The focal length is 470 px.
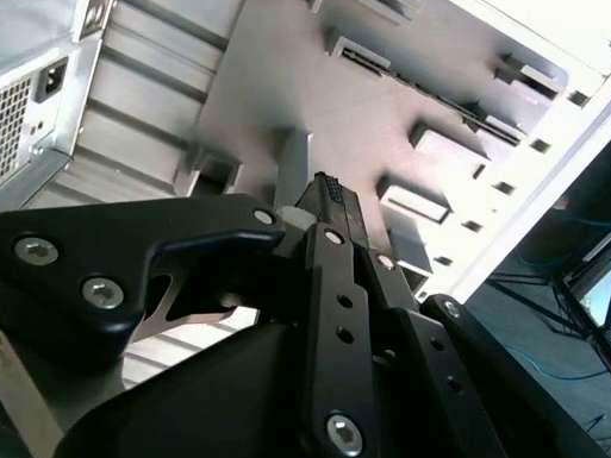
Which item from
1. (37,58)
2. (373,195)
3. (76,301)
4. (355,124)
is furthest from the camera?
(373,195)

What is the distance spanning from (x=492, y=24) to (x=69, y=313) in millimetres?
316

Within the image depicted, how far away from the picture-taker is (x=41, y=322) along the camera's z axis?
7.0 centimetres

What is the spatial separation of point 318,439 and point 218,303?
2.42 inches

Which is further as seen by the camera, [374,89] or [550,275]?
[550,275]

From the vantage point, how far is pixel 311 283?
0.099m

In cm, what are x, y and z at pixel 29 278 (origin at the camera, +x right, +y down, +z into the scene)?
(-4.2, 0.8, 7.0)

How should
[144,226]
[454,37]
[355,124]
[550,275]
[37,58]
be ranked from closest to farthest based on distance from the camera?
[144,226] < [37,58] < [454,37] < [355,124] < [550,275]

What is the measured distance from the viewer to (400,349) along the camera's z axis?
0.097 metres

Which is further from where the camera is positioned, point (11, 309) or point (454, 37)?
point (454, 37)

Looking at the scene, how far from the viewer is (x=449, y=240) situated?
0.394 metres

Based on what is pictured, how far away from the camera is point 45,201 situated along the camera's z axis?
14.65 inches

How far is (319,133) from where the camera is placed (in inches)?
13.30

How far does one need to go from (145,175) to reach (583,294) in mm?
1324

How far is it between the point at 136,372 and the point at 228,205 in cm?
42.5

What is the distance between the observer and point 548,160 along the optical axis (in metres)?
0.358

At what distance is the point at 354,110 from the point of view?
1.079 ft

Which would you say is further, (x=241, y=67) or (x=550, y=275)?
(x=550, y=275)

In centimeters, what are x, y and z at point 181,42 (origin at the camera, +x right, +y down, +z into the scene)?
(-8.2, -12.4, 31.0)

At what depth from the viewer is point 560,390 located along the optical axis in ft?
5.928

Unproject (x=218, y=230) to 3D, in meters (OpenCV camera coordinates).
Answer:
(-0.019, 0.000, 0.104)

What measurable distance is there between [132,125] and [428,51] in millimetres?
212

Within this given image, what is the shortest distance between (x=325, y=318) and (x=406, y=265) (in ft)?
0.904
